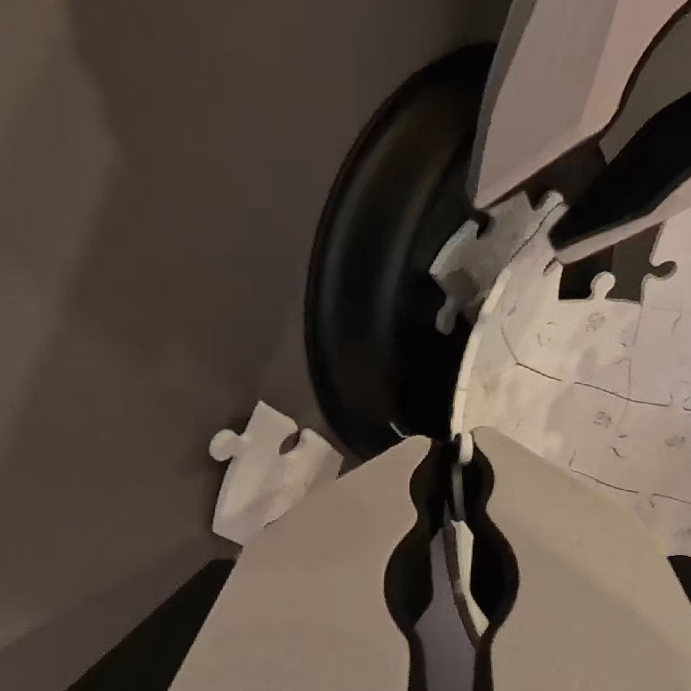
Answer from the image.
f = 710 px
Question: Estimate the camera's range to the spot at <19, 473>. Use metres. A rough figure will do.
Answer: The camera is 0.11 metres from the spot at <19, 473>.

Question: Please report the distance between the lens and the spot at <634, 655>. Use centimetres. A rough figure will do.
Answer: 7 centimetres, roughly.

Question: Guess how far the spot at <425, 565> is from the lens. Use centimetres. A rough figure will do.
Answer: Approximately 10 centimetres.

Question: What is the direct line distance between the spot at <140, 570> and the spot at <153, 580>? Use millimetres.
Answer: Straight line: 4 millimetres.

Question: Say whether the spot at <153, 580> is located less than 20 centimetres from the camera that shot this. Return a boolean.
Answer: True

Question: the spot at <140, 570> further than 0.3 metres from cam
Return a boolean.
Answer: False

